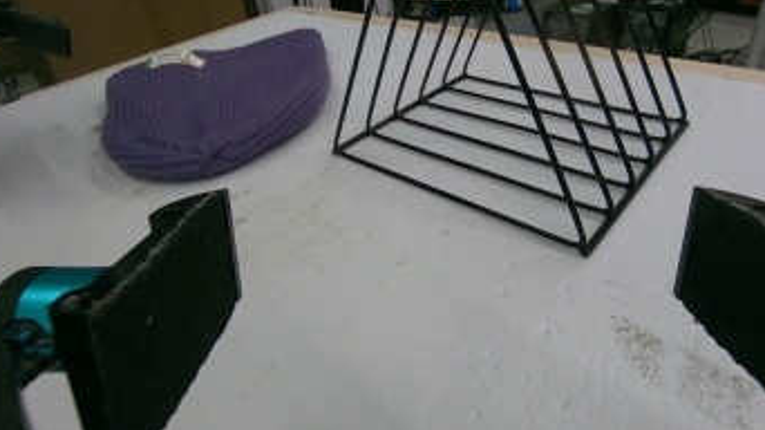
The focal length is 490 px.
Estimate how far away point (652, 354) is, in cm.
19.2
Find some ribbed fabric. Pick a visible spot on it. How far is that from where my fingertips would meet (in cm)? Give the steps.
Where the fingertips would meet: pixel (442, 227), depth ≈ 11.2 cm
Ribbed fabric: pixel (195, 117), depth ≈ 38.4 cm
Forward = object depth - fingertip depth = 38.4 - 11.2 = 27.2 cm
Right of the fingertips ≈ -17.4 cm
Down from the fingertips ≈ -6.7 cm
Distance = √(forward² + right² + down²) = √(27.2² + (-17.4)² + (-6.7)²) = 33.0 cm
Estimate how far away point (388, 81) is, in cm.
46.0
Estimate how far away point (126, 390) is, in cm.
6.4
